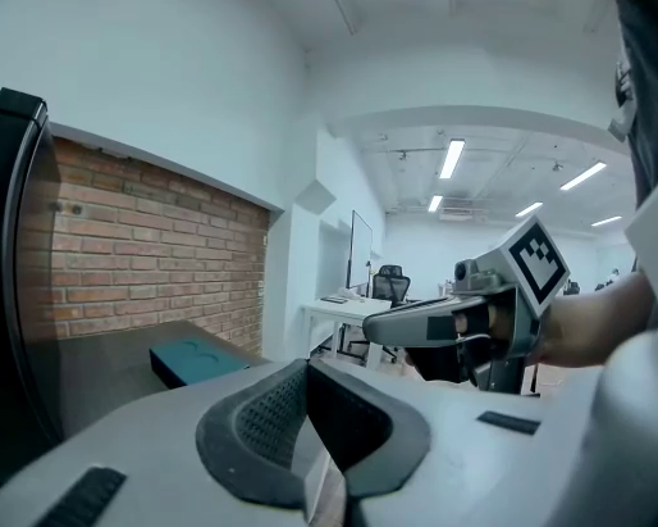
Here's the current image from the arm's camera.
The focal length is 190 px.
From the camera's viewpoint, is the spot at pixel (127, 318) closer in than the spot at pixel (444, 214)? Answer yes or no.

Yes

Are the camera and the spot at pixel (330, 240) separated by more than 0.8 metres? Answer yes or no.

Yes

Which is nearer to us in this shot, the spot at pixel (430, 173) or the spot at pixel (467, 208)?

Should be the spot at pixel (430, 173).

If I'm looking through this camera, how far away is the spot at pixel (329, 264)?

Estimated at 2.09 metres.

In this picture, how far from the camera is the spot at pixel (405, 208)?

It's about 5.11 metres away.

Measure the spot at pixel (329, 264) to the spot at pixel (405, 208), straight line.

3.97 metres

